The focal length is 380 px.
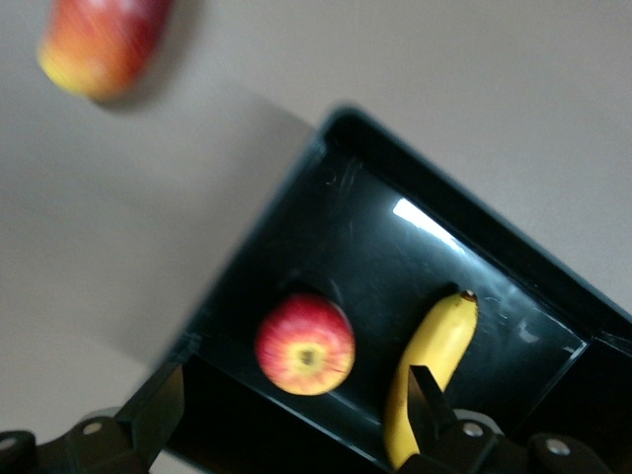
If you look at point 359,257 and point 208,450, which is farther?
point 359,257

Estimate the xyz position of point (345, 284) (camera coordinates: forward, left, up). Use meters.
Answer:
(0.329, -0.022, -0.037)

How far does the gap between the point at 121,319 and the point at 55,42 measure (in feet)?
0.695

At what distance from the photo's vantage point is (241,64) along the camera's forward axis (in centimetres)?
29.5

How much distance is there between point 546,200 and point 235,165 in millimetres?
262

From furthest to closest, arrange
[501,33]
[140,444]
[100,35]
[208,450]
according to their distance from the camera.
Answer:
1. [501,33]
2. [208,450]
3. [100,35]
4. [140,444]

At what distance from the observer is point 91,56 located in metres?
0.246

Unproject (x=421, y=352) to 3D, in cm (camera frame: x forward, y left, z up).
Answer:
(31.1, -8.3, -9.0)

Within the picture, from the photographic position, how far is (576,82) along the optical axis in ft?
1.006

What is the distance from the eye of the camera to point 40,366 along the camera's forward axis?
0.331 metres

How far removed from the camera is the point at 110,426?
0.349 feet

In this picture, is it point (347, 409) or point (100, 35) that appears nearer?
point (100, 35)

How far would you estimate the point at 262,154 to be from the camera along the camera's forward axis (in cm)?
30.7

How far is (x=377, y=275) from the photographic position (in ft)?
1.078

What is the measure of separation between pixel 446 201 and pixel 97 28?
0.252 meters

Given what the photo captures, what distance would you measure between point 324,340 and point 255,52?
222 millimetres

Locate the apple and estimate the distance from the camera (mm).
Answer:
(304, 344), 267 mm

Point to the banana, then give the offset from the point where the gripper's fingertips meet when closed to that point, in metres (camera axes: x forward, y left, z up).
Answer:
[434, 341], offset (0.142, -0.103, -0.018)

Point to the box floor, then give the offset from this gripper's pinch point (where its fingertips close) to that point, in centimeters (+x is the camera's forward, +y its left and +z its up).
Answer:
(336, 227), offset (15.6, -2.5, 7.4)

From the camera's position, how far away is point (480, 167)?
1.036ft
